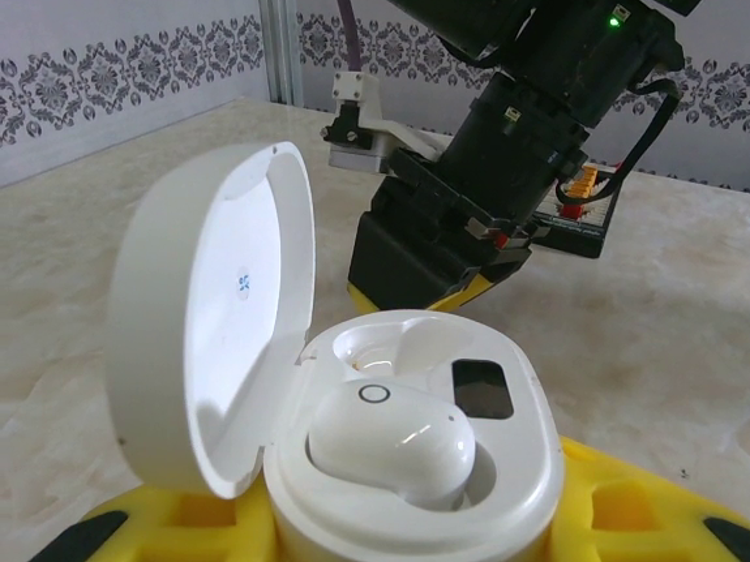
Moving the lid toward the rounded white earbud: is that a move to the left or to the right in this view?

right

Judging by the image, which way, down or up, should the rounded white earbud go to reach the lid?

up

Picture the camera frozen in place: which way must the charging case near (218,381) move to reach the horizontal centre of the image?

right

